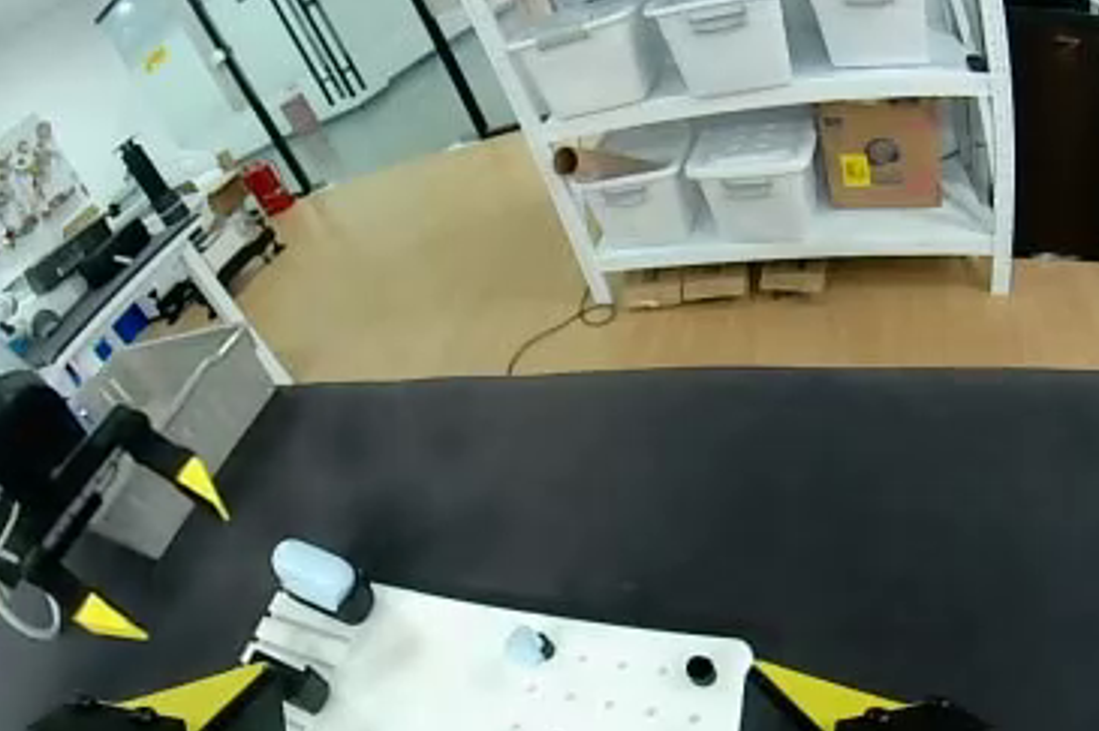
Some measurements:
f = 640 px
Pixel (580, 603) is 0cm above the work surface.
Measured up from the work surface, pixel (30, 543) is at 15cm.
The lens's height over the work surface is 27cm.
